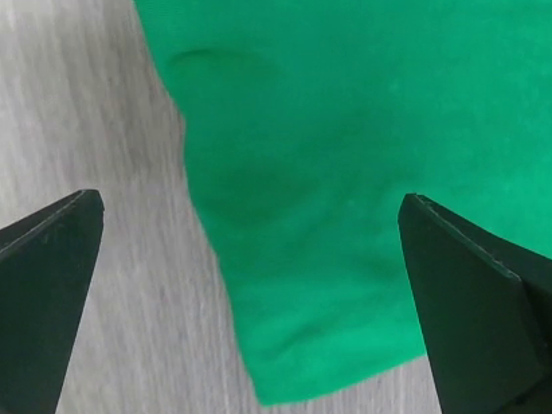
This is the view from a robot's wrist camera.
The left/right gap between the gripper fingers and the green t-shirt @ (x=435, y=12) measures 6.4cm to the right.
Depth-wise, along the approach, the green t-shirt @ (x=435, y=12) lies in front of the fingers by 6.7cm.
